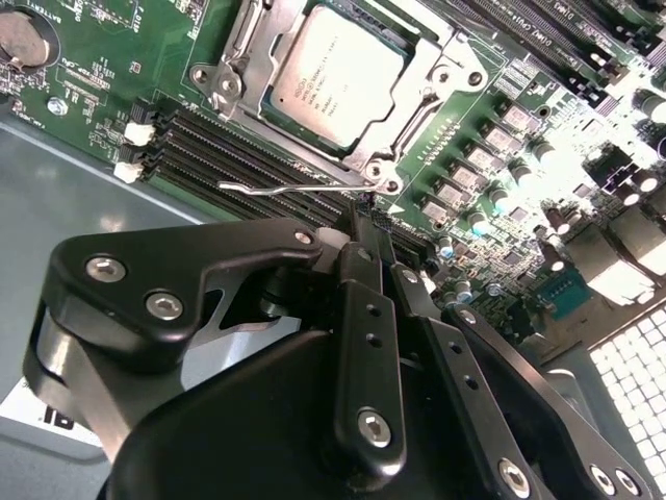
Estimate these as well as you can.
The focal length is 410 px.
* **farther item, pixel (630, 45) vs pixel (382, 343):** pixel (630, 45)
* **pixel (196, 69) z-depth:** 16.5 centimeters
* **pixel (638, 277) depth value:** 17.4 centimeters
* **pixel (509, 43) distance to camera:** 15.1 centimeters
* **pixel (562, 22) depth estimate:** 14.4 centimeters
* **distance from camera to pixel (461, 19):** 14.7 centimeters
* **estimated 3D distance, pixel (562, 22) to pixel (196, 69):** 13.8 centimeters
